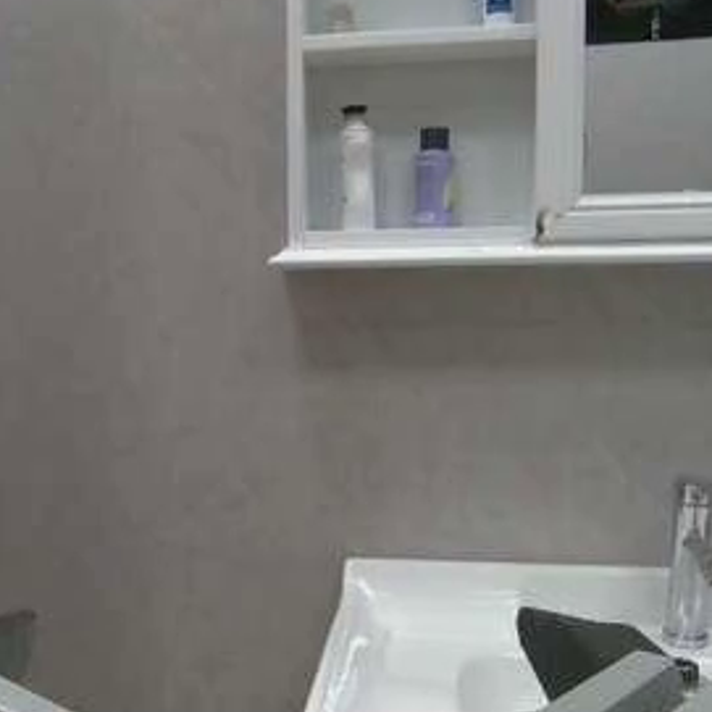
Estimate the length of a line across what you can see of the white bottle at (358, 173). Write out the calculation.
True span ≈ 14.5 cm
Endpoints: (358, 106), (358, 229)
Span in pixels = 229 - 106 = 123 px
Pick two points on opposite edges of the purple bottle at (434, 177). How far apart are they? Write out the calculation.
True span ≈ 11.8 cm
Endpoints: (434, 127), (434, 227)
Span in pixels = 227 - 127 = 100 px
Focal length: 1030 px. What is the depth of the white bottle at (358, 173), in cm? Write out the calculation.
Depth = focal length · true span / span in pixels = 1030 · 14.5 / 123 = 121.4 cm
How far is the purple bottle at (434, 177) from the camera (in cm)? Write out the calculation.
Depth = focal length · true span / span in pixels = 1030 · 11.8 / 100 = 121.5 cm
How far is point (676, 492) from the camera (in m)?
1.161
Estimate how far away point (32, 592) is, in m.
1.428
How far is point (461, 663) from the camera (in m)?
1.151
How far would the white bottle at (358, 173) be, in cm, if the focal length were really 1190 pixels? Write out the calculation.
Depth = focal length · true span / span in pixels = 1190 · 14.5 / 123 = 140.3 cm
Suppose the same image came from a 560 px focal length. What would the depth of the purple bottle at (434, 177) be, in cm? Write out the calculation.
Depth = focal length · true span / span in pixels = 560 · 11.8 / 100 = 66.1 cm
